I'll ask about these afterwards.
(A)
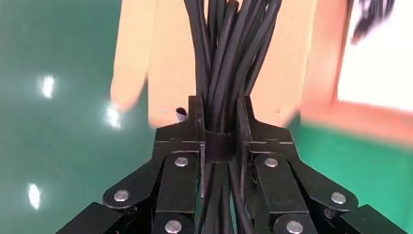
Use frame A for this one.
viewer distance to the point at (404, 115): 31.2 centimeters
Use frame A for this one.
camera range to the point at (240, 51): 15.4 centimeters
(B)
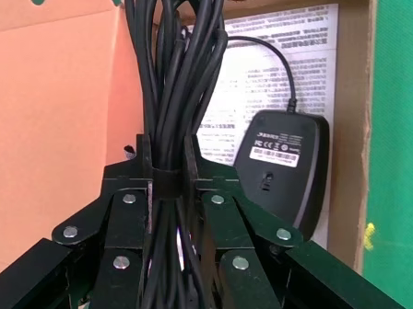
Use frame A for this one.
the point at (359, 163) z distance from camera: 33.6 centimeters
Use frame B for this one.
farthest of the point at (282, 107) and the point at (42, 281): the point at (282, 107)
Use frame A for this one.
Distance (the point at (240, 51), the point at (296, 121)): 22.3 centimeters
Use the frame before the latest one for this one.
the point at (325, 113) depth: 35.1 centimeters
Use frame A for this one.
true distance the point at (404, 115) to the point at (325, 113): 6.3 centimeters
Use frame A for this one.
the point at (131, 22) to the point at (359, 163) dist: 28.5 centimeters
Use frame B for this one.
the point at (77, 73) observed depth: 35.0 centimeters
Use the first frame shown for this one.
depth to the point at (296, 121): 36.5 centimeters
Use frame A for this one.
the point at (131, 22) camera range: 46.0 centimeters
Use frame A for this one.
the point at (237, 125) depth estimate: 15.4 centimeters
